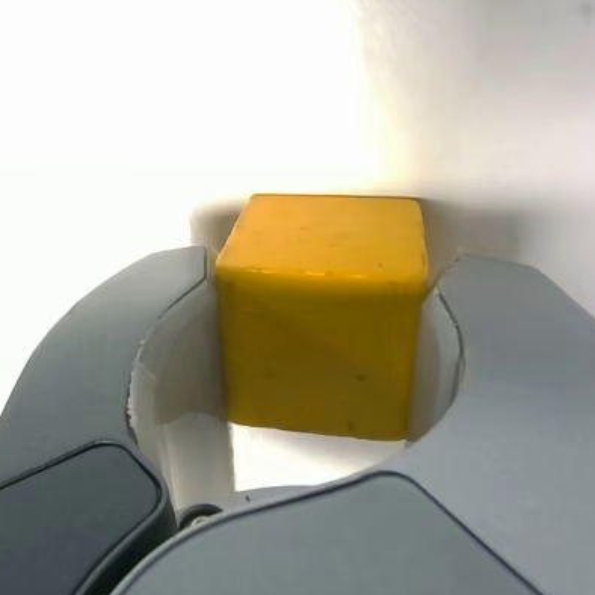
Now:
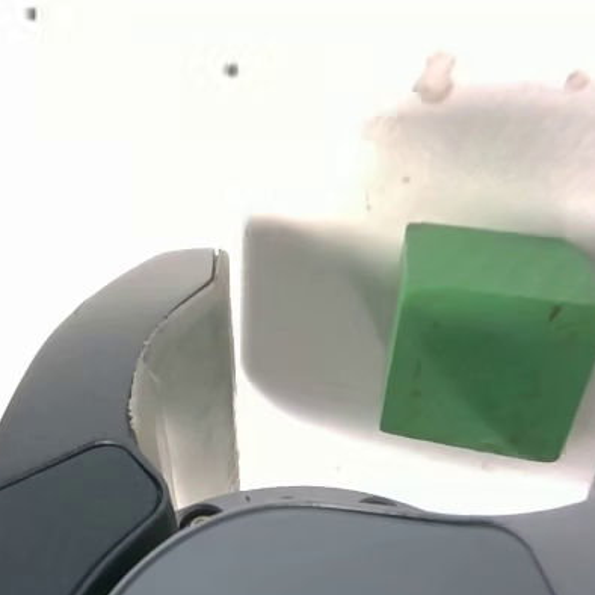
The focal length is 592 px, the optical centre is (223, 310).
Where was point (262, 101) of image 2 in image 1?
out of view
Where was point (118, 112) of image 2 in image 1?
out of view
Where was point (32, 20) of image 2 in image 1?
out of view
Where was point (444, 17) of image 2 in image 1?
out of view
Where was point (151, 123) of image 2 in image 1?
out of view
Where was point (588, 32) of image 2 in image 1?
out of view
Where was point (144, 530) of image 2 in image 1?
on the gripper
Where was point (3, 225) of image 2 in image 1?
out of view
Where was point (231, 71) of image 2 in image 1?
out of view
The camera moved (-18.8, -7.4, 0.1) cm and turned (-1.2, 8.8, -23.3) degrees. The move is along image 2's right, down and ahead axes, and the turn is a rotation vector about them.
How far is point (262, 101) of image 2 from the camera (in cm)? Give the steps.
In image 1: out of view, so can't triangulate
Depth by eye ~ 15.3 cm
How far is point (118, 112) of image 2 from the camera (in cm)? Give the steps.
In image 1: out of view, so can't triangulate
Depth by eye ~ 16.5 cm
